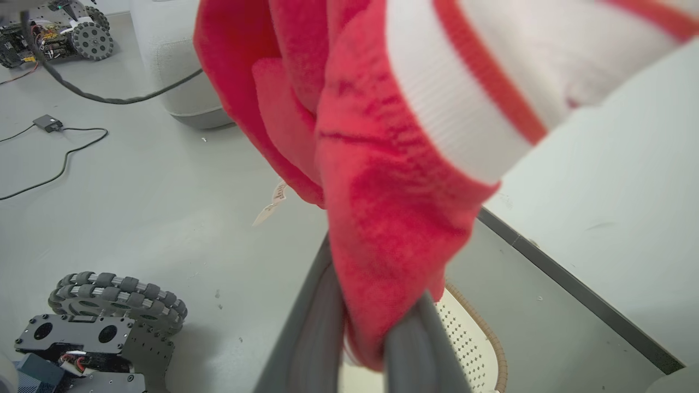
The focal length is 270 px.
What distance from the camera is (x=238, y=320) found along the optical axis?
1.453ft

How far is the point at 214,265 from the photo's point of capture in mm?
497

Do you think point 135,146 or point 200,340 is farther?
point 135,146

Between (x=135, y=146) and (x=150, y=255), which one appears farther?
(x=135, y=146)

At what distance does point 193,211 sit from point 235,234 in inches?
4.44

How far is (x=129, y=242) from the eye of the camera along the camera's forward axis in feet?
1.672

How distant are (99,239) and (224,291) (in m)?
0.285

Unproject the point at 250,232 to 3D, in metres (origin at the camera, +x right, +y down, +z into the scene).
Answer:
(-0.205, 0.076, 0.558)

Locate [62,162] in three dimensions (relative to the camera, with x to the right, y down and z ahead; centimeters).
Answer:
(-71.3, -8.3, 63.3)

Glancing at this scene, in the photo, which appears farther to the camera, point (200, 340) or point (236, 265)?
point (236, 265)

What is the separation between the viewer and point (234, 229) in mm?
554

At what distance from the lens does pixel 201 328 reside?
426mm

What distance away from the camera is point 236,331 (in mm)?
432

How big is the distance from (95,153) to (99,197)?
0.178 metres

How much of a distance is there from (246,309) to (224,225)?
0.185m

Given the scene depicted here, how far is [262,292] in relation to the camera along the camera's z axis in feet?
1.572

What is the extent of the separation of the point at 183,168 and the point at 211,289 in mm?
339

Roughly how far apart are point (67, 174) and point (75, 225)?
180 mm

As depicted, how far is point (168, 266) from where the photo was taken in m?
0.484

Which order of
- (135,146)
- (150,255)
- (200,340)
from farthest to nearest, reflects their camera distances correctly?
(135,146) > (150,255) > (200,340)

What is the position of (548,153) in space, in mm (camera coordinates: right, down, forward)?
(360, -77, 486)

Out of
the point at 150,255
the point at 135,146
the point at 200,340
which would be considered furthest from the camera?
the point at 135,146

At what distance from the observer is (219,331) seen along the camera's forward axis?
0.429 metres
